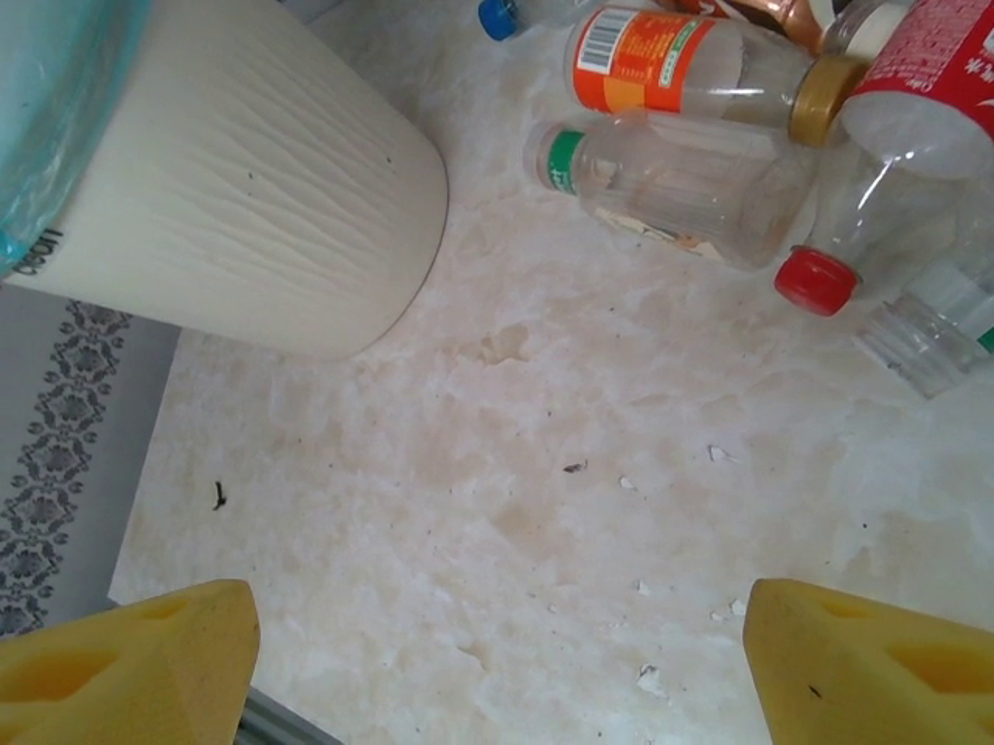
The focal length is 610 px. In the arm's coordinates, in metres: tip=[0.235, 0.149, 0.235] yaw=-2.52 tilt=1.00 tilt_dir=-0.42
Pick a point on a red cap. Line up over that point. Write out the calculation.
Red cap: pixel (813, 280)
Where the gripper would land: (826, 607)
Gap right in the image ≈ 0.027 m (measured parallel to the ground, though from here the point appears left of the landing spot)
Gap up in the image ≈ 0.128 m
Image right, in the arm's axes = (cos(yaw), sin(yaw)) = (cos(-2.52), sin(-2.52)) = (-0.813, -0.582)
Image up, in the arm's axes = (-sin(yaw), cos(yaw)) = (0.582, -0.813)
Move = gap right × image right + gap up × image up = 0.027 × (-0.813, -0.582) + 0.128 × (0.582, -0.813) = (0.053, -0.120) m
Goal = tip + move = (0.235, 0.149) + (0.053, -0.120) = (0.288, 0.029) m
Distance to move = √(0.053² + (-0.120)²) = 0.131 m
Lined up before moving (within 0.02 m)? 0.131 ≥ 0.02, so no
